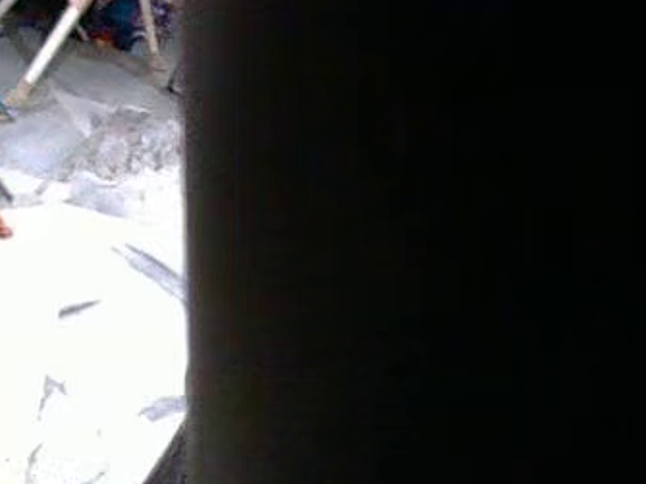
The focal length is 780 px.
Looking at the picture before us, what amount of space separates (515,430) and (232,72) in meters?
0.034

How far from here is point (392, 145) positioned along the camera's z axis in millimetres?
57

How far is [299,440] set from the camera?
60 mm

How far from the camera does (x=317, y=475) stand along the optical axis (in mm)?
60

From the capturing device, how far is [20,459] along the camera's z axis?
104.9cm

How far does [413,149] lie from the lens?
57mm

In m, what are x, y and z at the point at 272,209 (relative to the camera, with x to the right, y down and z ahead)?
(-0.004, -0.002, 0.060)

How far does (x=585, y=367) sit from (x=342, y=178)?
2.2 centimetres

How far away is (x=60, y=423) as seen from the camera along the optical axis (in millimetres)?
1134

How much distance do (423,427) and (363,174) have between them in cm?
1.9

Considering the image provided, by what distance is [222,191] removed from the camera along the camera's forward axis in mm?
61

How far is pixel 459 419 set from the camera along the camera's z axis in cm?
5.8

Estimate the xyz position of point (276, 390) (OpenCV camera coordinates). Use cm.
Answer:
(-0.4, 1.2, 6.1)

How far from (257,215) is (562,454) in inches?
1.13

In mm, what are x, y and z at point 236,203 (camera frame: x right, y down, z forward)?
(-7, -3, 61)

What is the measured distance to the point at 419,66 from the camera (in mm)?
56
